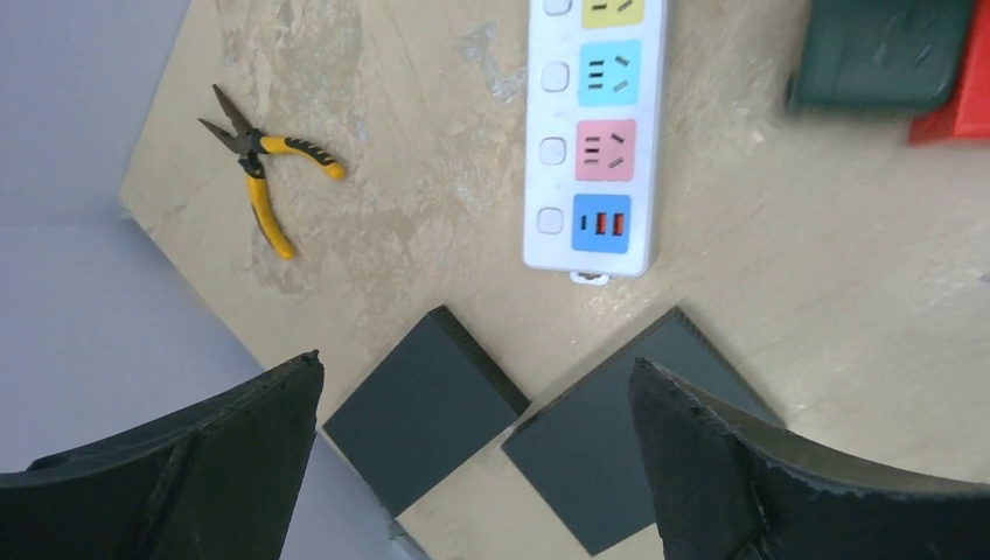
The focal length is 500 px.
Q: Suppose a toss meant for the red cube located at (960,121) hit the white power strip instead. Did it go wide to the left or right of the target, as seen by the camera?
A: left
Q: If the arm was aimed at the red cube located at (960,121) but stopped at the white power strip, on which side of its target did it miss, right or left?
A: left
